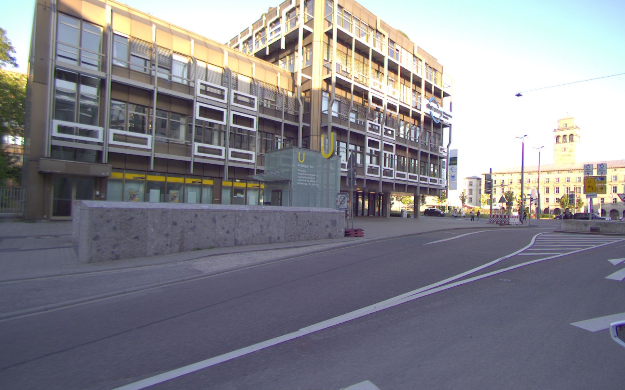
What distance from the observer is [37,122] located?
17.0 m

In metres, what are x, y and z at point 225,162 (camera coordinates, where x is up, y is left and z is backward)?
(2.44, 6.49, -23.27)

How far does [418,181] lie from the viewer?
131 ft

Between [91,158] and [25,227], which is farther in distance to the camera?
[91,158]

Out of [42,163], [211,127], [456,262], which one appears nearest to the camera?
[456,262]

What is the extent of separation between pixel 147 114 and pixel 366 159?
20.6 metres

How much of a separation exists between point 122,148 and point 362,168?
1966 cm

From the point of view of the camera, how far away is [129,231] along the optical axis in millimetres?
7975

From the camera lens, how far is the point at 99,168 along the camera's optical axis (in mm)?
17778

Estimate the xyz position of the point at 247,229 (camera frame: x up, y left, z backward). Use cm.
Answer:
(-96, 210, -1005)

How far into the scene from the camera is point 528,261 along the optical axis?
775 cm

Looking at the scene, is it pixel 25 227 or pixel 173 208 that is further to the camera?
pixel 25 227

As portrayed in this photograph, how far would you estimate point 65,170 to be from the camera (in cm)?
1674

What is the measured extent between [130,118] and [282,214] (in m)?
20.0

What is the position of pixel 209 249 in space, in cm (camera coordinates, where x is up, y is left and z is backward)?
(-139, 290, -883)

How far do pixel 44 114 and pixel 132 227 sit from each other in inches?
568

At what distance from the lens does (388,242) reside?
36.4ft

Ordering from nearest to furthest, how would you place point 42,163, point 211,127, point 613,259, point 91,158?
point 613,259 → point 42,163 → point 91,158 → point 211,127

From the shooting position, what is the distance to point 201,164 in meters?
23.2

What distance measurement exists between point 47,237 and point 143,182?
959 centimetres

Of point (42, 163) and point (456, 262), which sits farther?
point (42, 163)

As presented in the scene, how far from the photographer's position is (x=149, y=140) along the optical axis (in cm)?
1984

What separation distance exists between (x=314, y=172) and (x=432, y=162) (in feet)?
98.2
